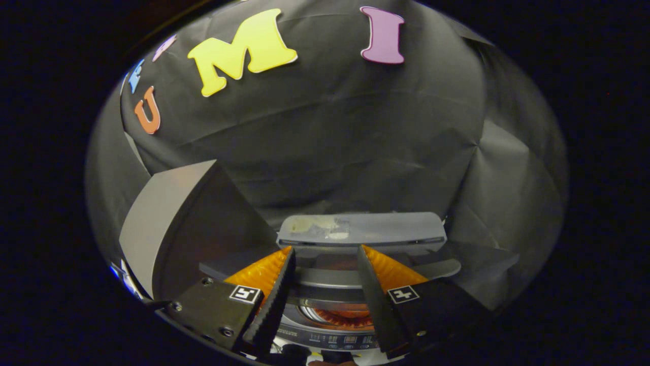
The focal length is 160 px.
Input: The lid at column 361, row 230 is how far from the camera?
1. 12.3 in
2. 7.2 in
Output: 1.
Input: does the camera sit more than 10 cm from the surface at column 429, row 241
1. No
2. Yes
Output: 2.
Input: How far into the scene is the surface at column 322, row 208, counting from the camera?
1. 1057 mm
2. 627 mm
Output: 1.
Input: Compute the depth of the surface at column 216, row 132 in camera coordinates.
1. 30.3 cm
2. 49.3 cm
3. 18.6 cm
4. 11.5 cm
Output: 2.
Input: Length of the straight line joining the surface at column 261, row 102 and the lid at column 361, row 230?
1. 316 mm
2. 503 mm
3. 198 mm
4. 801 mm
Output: 2.
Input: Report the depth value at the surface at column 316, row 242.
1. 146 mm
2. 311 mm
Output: 2.
